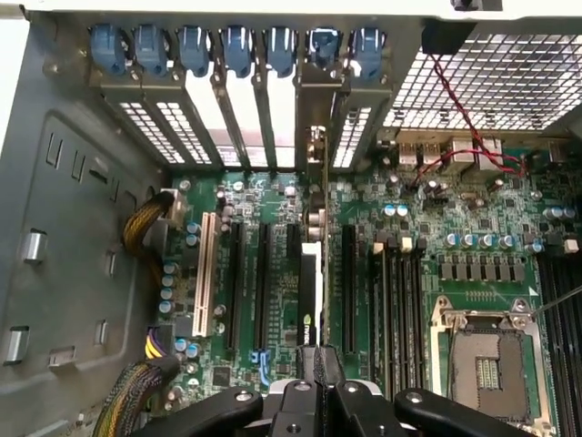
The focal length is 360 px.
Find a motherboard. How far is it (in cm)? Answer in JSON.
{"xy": [435, 273], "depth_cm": 26.1}
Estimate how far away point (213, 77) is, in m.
0.175
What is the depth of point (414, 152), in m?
0.265
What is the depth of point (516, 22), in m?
0.146
